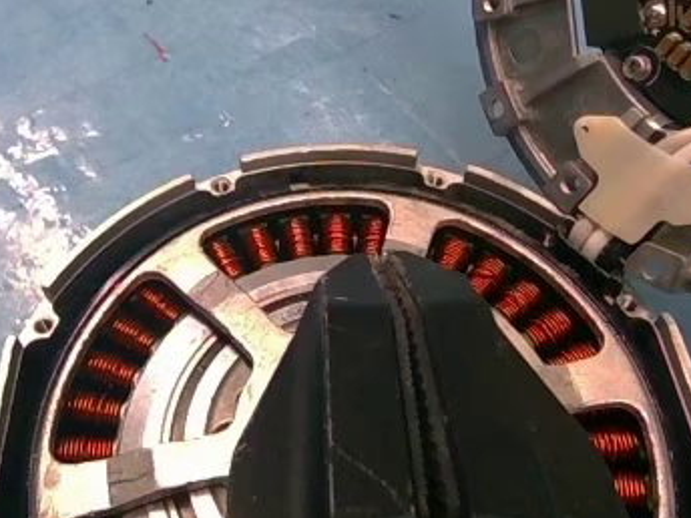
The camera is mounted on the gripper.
> How far from the camera would you say the silver-spoked rotor near (183, 438) is?
(A) 11.3 centimetres (B) 5.5 centimetres (C) 23.5 centimetres (D) 2.6 centimetres
(A)
> Which one is deeper in the image, the surface at (394, 510) or the surface at (585, 286)?
(A) the surface at (585, 286) (B) the surface at (394, 510)
(A)
> how far the silver-spoked rotor near (183, 438) from the surface at (585, 286)
(A) 6.5 centimetres (B) 10.4 centimetres
(A)
> Depth to the surface at (559, 119), please.
(A) 39.6 centimetres (B) 22.8 centimetres (C) 69.0 centimetres (D) 13.1 centimetres
(D)
